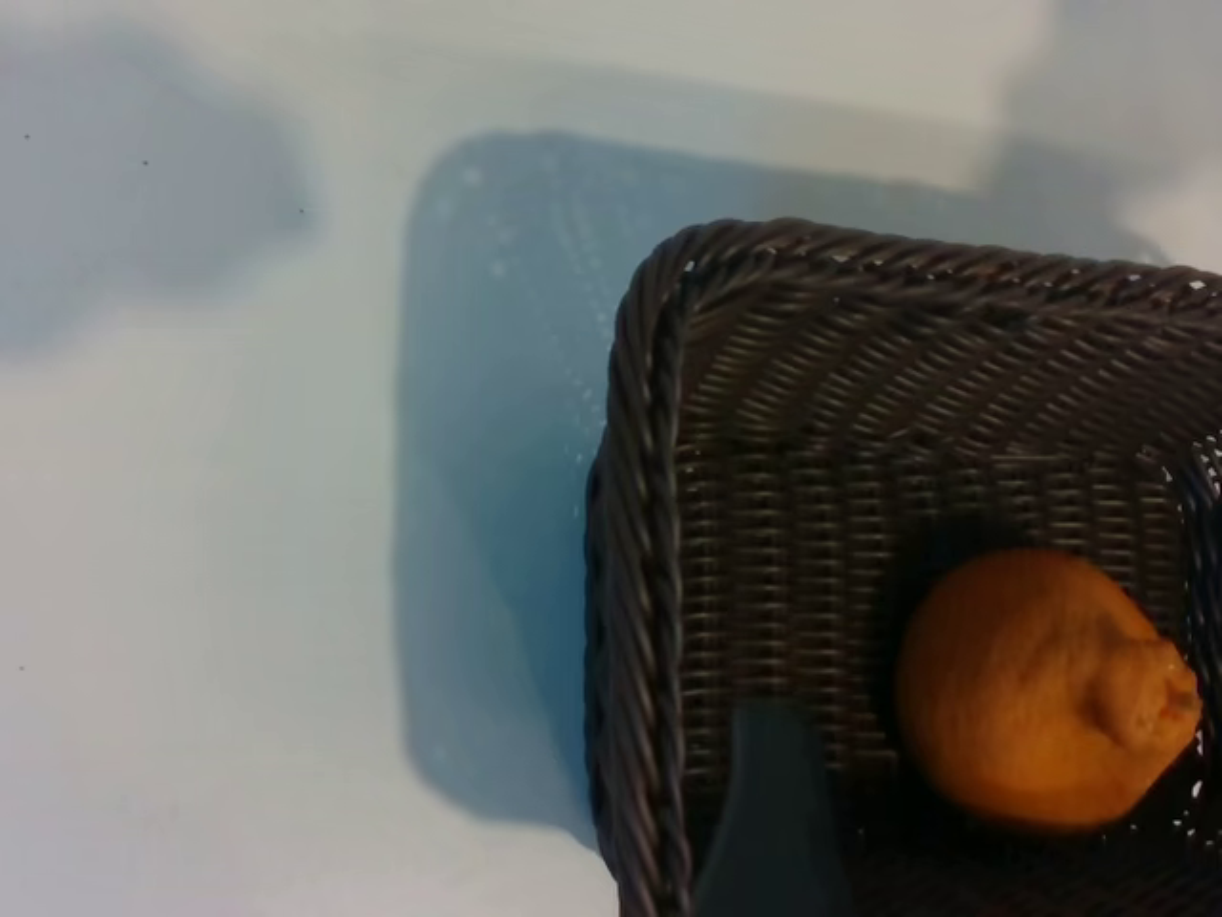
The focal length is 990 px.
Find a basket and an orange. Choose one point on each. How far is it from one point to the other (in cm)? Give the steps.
Basket: pixel (846, 411), depth ≈ 30.0 cm
Orange: pixel (1045, 705), depth ≈ 27.8 cm
Gap in the image plane ≈ 9.6 cm
Depth gap = 30.0 − 27.8 = 2.2 cm
Total distance = √(gap in the image plane² + depth gap²) = √(9.6² + 2.2²) = 9.8 cm
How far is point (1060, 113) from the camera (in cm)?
38.5
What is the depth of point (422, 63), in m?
0.299
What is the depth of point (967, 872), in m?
0.294
